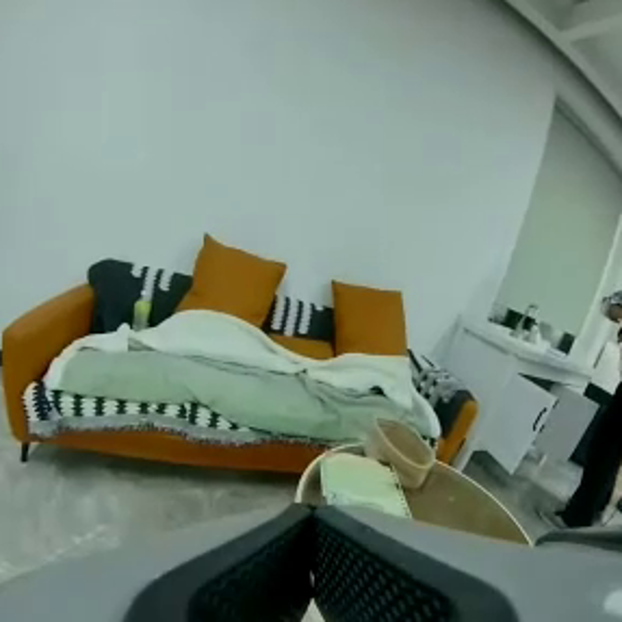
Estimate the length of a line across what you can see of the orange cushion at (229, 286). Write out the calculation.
Real size ≈ 34.1 cm
Endpoints: (194, 273), (271, 302)
Apparent size = √((271 − 194)² + (302 − 273)²) = 82 px
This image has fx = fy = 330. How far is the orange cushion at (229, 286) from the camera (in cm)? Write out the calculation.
Distance = focal length × real size ÷ apparent size = 330 × 34.1 ÷ 82 = 137.2 cm
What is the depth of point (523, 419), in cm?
144.0
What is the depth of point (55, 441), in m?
0.847
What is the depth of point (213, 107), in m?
1.204
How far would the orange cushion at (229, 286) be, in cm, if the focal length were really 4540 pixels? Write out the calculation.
Distance = focal length × real size ÷ apparent size = 4540 × 34.1 ÷ 82 = 1888.0 cm
